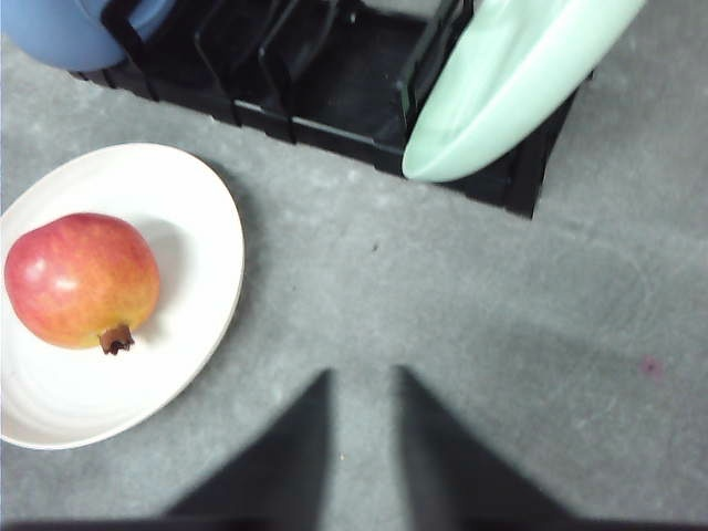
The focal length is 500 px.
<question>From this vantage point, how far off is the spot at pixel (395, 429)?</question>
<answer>26.3 centimetres</answer>
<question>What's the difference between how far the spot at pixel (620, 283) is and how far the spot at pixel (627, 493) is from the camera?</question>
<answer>3.7 centimetres</answer>
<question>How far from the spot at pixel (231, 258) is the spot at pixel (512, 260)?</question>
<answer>16.7 centimetres</answer>
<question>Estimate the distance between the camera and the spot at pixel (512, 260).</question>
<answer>28.5 centimetres</answer>
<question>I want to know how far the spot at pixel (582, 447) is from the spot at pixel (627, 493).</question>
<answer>2.6 centimetres</answer>
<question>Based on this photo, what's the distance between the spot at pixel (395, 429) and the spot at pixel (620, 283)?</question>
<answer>14.2 centimetres</answer>
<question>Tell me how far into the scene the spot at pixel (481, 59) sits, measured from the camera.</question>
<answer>30.3 centimetres</answer>
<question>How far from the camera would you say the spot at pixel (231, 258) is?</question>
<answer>30.6 centimetres</answer>
